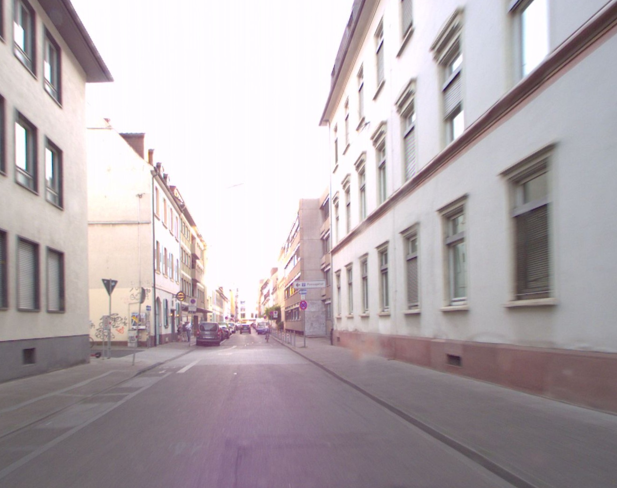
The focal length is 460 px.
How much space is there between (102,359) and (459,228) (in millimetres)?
14558

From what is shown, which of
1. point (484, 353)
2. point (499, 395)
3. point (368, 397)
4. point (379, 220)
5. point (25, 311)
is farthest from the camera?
point (379, 220)

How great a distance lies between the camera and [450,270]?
1280cm

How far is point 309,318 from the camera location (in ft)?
150

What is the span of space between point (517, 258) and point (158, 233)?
85.8 ft

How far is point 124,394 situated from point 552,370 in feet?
28.1

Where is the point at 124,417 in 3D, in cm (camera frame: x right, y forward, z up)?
(-314, 706, -288)

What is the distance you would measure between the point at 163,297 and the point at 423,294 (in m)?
22.5

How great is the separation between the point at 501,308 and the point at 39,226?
12.6 metres

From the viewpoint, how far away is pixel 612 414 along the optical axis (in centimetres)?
662

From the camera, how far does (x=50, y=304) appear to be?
13.7 metres

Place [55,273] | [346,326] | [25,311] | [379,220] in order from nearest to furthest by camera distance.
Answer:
[25,311], [55,273], [379,220], [346,326]

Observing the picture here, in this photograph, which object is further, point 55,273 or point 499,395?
point 55,273

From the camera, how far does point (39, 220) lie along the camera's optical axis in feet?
43.4

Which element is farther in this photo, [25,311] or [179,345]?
[179,345]

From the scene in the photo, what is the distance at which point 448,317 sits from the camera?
12435 millimetres

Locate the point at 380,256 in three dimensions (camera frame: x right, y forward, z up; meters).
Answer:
(2.74, 18.97, -0.62)

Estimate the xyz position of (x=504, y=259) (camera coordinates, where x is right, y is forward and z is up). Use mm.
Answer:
(3920, 9981, -393)

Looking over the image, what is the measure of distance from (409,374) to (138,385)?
7092 mm

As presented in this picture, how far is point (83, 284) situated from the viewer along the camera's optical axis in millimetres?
16377

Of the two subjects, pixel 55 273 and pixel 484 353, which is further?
pixel 55 273

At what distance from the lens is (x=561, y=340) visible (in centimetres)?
810

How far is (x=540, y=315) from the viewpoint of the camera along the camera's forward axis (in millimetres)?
8706
